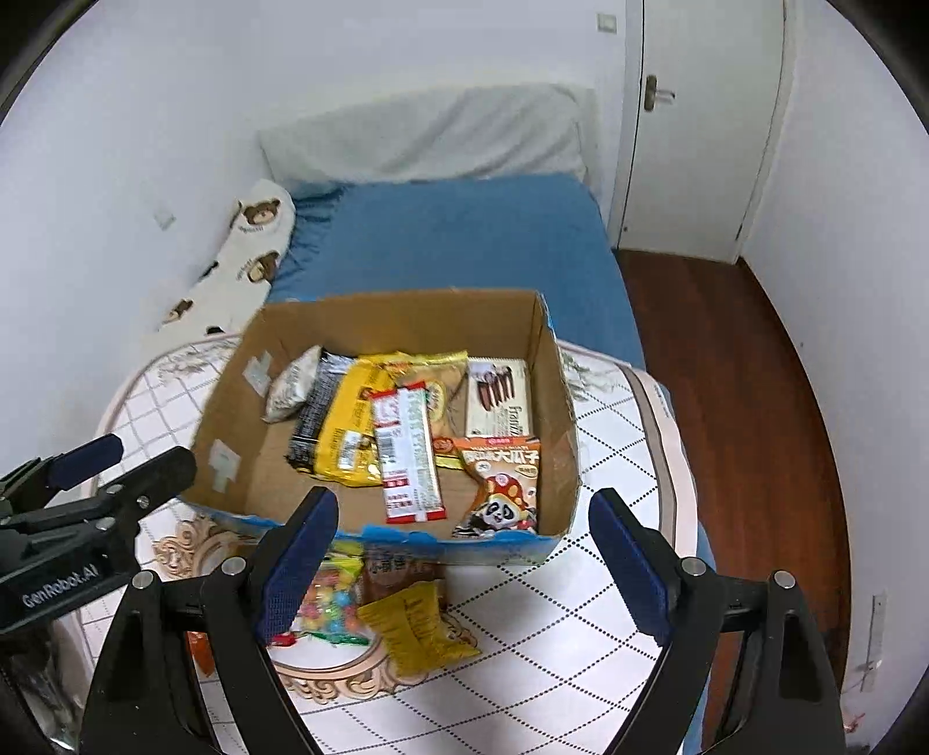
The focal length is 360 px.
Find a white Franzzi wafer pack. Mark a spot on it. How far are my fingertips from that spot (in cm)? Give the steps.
Where the fingertips would meet: at (462, 490), depth: about 12.9 cm
White Franzzi wafer pack: at (498, 384), depth: about 37.8 cm
Forward = object depth - fingertip depth = 37.8 - 12.9 = 24.9 cm
Right of the fingertips: about 4.0 cm
Down from the fingertips: about -4.4 cm
Total distance = sqrt(forward^2 + right^2 + down^2) = sqrt(24.9^2 + 4.0^2 + (-4.4)^2) = 25.6 cm
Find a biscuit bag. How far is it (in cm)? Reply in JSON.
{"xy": [346, 452], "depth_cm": 34.1}
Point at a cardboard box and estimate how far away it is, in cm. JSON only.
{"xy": [247, 483], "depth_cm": 34.9}
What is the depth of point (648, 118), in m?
1.00
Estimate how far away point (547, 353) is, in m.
0.33
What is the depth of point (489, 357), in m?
0.41
